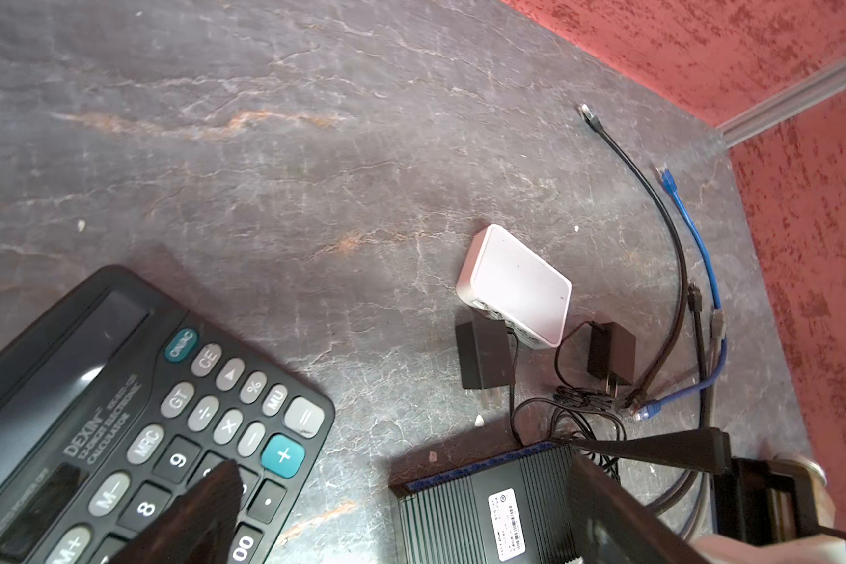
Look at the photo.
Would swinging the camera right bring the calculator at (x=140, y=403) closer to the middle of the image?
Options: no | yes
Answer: no
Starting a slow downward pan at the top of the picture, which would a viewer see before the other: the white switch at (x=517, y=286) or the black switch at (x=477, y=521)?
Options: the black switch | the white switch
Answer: the white switch
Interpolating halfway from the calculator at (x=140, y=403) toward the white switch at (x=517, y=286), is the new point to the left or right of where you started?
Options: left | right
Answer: right
